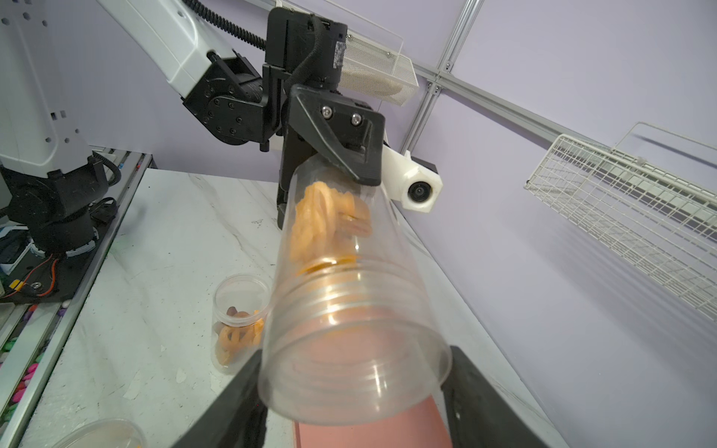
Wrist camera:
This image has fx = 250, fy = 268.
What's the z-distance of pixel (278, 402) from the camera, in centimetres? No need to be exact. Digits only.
7

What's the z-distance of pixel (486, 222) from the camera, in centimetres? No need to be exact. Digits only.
61

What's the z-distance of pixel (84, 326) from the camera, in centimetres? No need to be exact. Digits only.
33

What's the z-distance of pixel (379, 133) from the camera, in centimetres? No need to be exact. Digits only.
17

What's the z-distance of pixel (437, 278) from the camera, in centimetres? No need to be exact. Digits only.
66

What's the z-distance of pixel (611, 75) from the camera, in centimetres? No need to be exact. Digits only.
42

